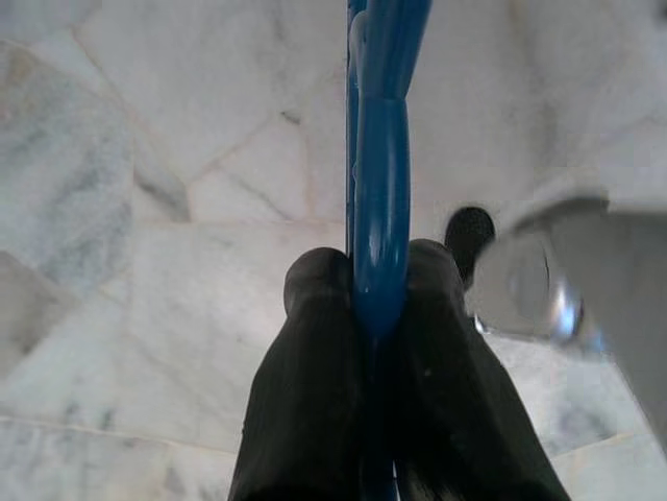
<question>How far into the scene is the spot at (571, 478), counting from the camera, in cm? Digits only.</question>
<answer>65</answer>
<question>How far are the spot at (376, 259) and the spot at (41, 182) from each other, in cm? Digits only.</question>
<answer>84</answer>
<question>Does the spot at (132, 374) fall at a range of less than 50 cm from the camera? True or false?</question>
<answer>false</answer>
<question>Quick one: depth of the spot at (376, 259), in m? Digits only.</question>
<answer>0.07</answer>
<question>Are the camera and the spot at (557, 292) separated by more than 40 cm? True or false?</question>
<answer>false</answer>
